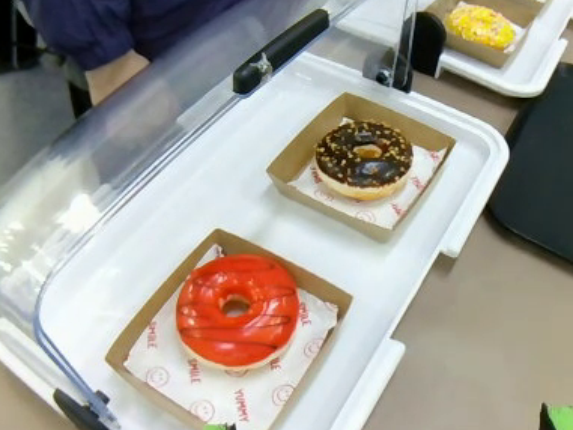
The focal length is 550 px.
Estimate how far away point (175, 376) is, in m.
0.387
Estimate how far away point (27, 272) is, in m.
0.231
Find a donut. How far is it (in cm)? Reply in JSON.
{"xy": [236, 305], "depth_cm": 40.0}
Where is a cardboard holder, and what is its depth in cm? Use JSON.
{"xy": [348, 105], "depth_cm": 54.9}
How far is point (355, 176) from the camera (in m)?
0.484
